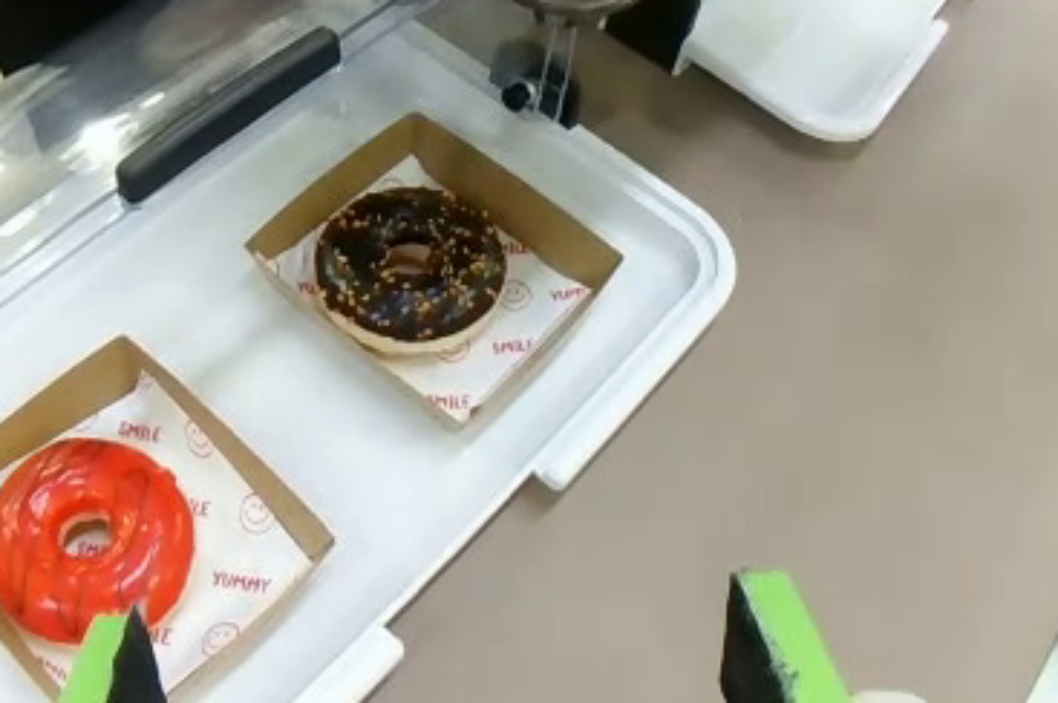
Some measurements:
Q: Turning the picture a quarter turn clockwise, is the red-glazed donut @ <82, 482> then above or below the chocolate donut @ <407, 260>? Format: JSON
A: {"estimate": "above"}
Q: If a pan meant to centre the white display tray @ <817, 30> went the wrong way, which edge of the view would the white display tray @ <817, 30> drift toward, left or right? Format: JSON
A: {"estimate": "right"}
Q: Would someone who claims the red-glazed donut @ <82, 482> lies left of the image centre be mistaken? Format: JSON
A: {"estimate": "no"}
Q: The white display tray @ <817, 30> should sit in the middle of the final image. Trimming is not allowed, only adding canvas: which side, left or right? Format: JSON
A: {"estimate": "right"}
